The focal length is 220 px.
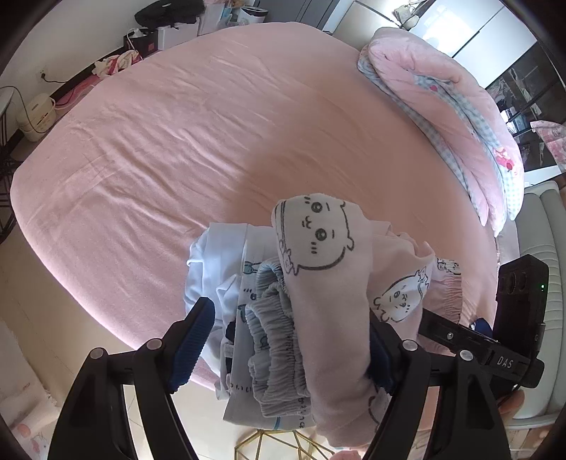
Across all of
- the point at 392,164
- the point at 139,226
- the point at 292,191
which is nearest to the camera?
the point at 139,226

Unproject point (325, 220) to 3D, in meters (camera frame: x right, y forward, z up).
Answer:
(0.018, 0.088, 0.009)

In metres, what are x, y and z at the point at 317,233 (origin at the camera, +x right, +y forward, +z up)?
(0.015, 0.087, 0.003)

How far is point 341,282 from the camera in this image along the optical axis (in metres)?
0.082

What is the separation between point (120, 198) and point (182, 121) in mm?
152

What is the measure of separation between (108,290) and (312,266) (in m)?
0.232

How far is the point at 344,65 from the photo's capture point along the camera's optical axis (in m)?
0.570

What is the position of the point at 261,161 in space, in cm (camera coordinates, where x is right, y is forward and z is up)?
(-2.7, 30.2, 11.6)

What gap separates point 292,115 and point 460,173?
2.247 feet

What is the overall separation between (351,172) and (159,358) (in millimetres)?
389

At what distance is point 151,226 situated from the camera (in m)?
0.222

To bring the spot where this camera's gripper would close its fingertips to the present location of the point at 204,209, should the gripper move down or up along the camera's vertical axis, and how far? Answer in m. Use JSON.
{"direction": "up", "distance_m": 0.074}

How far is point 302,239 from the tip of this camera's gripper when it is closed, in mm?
57

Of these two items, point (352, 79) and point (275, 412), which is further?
point (352, 79)

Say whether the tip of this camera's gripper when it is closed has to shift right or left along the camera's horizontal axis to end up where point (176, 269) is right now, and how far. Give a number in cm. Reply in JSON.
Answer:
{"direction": "left", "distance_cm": 11.5}

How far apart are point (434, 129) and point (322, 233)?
811mm

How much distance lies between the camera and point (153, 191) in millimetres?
234

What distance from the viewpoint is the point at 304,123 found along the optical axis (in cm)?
36.7

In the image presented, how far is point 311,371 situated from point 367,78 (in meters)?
0.892

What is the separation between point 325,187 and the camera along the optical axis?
1.087ft

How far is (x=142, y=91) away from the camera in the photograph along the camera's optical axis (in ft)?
0.871

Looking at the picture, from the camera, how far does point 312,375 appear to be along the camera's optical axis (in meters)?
0.075

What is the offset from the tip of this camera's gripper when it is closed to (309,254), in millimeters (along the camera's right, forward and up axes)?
(11, -45, 30)

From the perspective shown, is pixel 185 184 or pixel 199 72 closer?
pixel 185 184

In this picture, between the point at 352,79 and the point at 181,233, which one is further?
the point at 352,79

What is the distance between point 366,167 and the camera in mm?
390

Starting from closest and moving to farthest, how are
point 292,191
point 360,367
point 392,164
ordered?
point 360,367
point 292,191
point 392,164
